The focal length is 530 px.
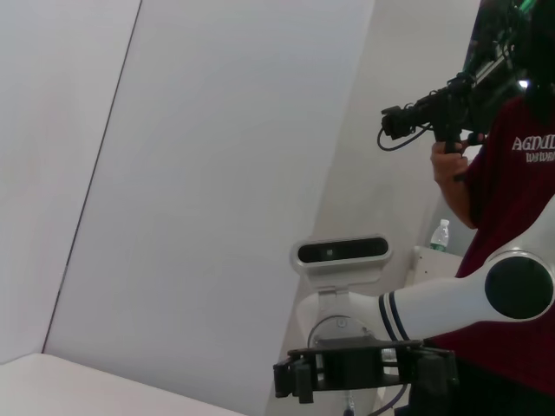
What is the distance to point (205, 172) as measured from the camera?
0.940 m

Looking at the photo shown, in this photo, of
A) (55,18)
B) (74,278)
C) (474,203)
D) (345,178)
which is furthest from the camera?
(345,178)

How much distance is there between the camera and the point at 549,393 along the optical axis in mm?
969

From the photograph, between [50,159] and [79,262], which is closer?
[50,159]

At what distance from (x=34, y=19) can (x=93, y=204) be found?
0.355 m

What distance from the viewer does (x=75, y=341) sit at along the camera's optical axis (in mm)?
915

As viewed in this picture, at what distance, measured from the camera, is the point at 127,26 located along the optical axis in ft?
2.977

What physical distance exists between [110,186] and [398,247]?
4.121 feet

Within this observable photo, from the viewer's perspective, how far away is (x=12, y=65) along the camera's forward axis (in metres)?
0.634

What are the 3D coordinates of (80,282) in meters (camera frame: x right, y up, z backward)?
(-0.331, -0.124, -0.920)

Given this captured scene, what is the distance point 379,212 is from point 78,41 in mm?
1363

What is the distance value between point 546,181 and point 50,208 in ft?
2.929

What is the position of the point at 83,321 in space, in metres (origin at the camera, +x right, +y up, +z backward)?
(-0.324, -0.191, -0.918)

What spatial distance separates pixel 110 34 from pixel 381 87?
1.240 m

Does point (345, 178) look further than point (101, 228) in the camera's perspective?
Yes

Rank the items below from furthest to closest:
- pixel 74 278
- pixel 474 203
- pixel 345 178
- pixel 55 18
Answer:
pixel 345 178 → pixel 474 203 → pixel 74 278 → pixel 55 18

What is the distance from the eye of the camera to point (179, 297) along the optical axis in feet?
3.057

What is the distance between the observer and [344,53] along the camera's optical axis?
37.80 inches

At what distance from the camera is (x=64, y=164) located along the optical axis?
0.822 metres

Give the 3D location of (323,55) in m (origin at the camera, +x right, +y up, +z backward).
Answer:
(0.094, 0.280, -0.957)

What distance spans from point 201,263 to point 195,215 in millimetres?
85

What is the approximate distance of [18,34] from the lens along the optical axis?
2.063 feet

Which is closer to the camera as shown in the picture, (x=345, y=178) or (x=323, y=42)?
(x=323, y=42)
